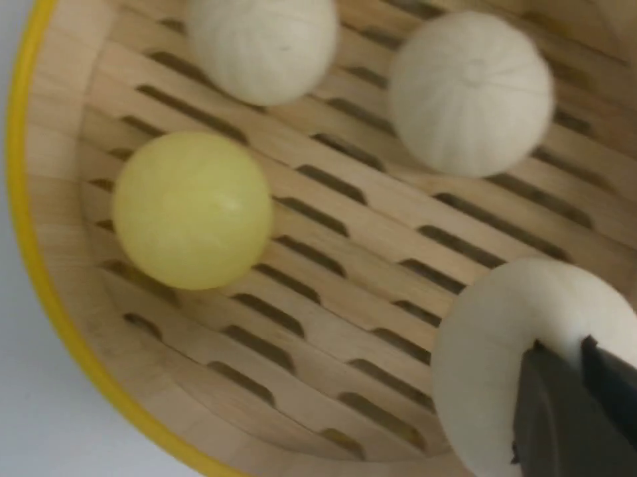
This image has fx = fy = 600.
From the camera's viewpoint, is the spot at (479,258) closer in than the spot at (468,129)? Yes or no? no
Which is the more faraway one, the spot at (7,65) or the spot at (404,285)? the spot at (7,65)
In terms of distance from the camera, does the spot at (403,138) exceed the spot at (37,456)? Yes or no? no
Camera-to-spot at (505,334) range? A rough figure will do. 12 cm
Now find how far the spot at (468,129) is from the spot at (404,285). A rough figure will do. 6 cm
